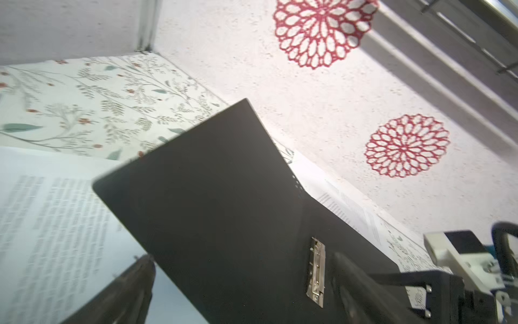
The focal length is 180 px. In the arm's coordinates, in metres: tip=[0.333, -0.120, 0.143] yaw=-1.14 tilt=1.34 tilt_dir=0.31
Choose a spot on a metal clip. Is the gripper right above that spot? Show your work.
Metal clip: pixel (317, 255)
Where the gripper would land: (174, 315)
Error right in the picture ≈ 0.210 m
Error up in the picture ≈ 0.088 m
Picture right, in the arm's axes = (cos(yaw), sin(yaw)) = (cos(-1.14), sin(-1.14)) = (0.418, -0.909)
Picture up, in the arm's axes = (-sin(yaw), cos(yaw)) = (0.909, 0.418)
Move = error right × picture right + error up × picture up = 0.210 × (0.418, -0.909) + 0.088 × (0.909, 0.418) = (0.168, -0.154) m
New position = tip + move = (0.333, -0.120) + (0.168, -0.154) = (0.501, -0.274) m
Distance to move = √(0.168² + (-0.154)²) = 0.228 m
Lined up (within 0.02 m)? 0.228 ≥ 0.02, so no
